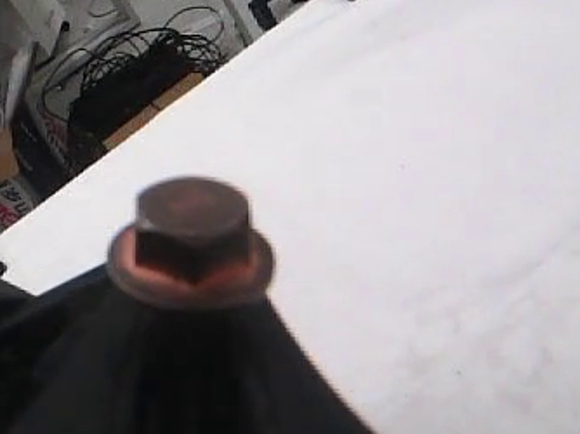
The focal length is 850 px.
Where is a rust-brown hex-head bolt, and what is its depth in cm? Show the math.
Location: (193, 252)
Opposite edges: (113, 243), (266, 243)
Apparent size = 266 - 113 = 153 px
Actual size ≈ 1.9 cm
Distance from the camera = focal length * actual size / apparent size = 850 * 1.9 / 153 = 10.6 cm
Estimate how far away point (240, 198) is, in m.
0.105
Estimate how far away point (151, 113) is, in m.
2.027
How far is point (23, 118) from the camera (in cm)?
200.6
